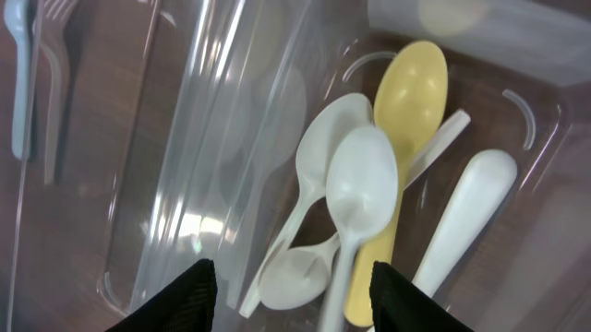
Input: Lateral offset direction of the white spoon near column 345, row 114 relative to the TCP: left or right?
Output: right
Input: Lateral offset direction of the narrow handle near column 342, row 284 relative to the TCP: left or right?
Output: right
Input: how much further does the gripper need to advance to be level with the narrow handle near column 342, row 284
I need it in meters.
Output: 0.048 meters
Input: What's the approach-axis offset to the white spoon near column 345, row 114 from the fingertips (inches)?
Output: 3.6 inches
